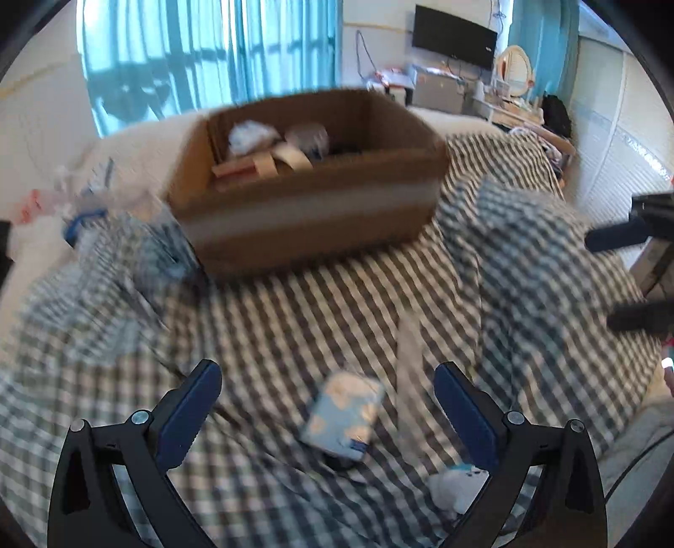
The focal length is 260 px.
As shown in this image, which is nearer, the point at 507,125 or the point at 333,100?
the point at 333,100

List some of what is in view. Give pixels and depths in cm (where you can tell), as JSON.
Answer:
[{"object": "dark television", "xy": [454, 36]}, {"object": "cluttered desk", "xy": [438, 86], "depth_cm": 127.3}]

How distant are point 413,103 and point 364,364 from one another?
6.187ft

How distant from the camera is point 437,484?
160 millimetres

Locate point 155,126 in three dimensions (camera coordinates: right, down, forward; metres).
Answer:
(-0.479, -0.454, 0.499)

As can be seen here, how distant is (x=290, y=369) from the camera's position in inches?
9.38

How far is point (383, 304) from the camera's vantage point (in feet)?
0.900

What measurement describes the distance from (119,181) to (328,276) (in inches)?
20.61

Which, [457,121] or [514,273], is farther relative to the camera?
[457,121]

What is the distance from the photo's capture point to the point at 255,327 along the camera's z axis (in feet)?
0.853

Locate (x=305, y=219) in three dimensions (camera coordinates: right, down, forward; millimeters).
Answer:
(-20, -64, 231)

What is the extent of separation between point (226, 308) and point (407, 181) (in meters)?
0.228

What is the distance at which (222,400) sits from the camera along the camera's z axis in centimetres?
20.8

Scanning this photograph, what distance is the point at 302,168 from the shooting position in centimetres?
18.7

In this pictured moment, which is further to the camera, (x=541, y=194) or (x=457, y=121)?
(x=457, y=121)

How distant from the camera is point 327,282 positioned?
29.0cm

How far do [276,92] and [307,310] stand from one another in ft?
7.444

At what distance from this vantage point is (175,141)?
457 millimetres
